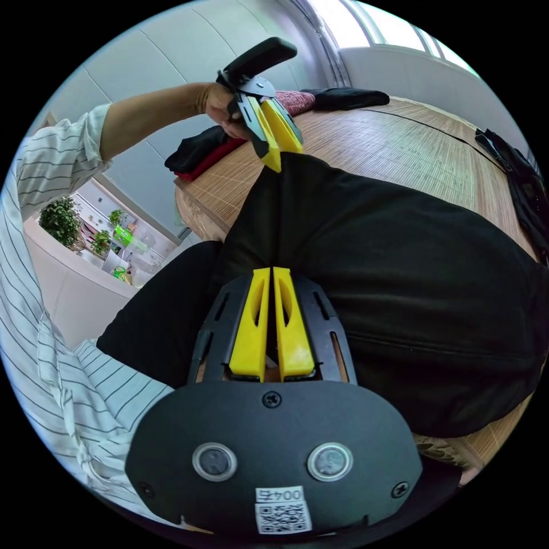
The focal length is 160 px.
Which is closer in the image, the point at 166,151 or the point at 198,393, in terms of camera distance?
the point at 198,393

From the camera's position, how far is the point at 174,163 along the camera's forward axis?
25.23 inches

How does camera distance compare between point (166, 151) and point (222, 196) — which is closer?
point (222, 196)

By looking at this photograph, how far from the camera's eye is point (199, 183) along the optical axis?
56.3cm

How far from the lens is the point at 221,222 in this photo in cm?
33.3

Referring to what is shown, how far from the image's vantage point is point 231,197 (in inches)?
14.79

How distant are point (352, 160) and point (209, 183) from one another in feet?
1.590

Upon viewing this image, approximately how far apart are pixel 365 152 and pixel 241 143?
0.648 m

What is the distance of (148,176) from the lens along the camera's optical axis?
1.134 meters

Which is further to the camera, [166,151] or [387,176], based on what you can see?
[166,151]

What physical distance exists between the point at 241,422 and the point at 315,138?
2.054ft

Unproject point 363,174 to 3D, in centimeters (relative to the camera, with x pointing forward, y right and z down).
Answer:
(24.8, 17.8, -20.7)

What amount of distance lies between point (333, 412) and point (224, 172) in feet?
2.195

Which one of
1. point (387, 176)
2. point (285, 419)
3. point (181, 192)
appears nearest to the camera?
point (285, 419)

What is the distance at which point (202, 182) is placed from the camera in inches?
21.76

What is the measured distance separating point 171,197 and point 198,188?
1.312m

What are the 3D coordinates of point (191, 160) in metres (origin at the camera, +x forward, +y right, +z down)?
(0.572, -0.384, -0.551)

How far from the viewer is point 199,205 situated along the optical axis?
449 mm

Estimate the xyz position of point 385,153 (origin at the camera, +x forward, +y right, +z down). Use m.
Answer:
(0.255, 0.269, -0.300)

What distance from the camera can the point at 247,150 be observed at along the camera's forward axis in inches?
21.32

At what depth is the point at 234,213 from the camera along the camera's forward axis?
0.334 meters

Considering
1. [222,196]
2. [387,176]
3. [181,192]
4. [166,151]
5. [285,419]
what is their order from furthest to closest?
[166,151] → [181,192] → [222,196] → [387,176] → [285,419]

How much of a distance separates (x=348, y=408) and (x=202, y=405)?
50mm
